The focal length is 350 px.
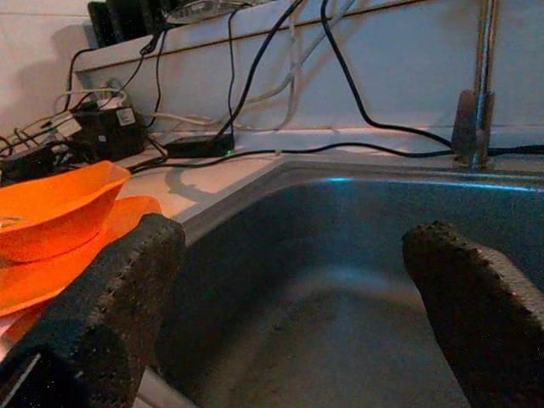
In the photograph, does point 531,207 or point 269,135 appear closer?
point 531,207

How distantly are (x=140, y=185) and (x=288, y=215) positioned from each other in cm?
25.0

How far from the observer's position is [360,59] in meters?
0.459

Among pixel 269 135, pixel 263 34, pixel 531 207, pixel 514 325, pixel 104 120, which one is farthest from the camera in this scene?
pixel 104 120

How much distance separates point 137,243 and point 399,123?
1.517ft

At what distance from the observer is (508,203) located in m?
0.356

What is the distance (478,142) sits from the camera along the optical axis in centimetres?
37.7

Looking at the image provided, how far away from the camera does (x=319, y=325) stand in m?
0.434

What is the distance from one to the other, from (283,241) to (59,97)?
69.5 cm

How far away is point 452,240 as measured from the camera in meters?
0.082

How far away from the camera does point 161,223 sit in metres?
0.091

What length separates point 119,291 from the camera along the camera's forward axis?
6.4 centimetres

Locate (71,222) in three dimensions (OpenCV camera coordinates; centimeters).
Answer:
(-18.2, 2.0, 30.7)

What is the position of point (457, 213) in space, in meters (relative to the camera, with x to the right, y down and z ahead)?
(0.210, 0.016, 0.387)

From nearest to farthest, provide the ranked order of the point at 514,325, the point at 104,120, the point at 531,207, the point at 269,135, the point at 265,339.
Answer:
the point at 514,325, the point at 531,207, the point at 265,339, the point at 269,135, the point at 104,120

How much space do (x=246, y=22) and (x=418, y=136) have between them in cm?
30.8

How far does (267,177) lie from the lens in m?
0.486

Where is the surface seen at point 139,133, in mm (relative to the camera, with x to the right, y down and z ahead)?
(-295, -147, 754)

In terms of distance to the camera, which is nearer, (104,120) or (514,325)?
(514,325)

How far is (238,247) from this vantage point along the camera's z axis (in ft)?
1.320

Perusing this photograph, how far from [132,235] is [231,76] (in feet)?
1.819

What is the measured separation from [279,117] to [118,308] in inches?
21.30

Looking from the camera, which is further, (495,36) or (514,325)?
(495,36)
